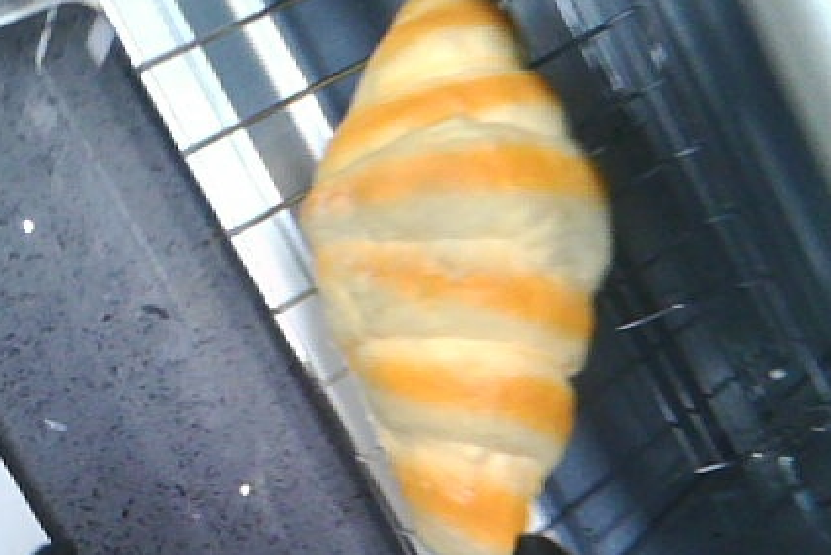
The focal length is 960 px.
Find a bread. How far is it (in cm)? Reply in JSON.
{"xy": [455, 232], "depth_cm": 22.5}
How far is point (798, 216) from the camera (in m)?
0.359
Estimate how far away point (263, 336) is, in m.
0.322
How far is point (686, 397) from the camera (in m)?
0.347
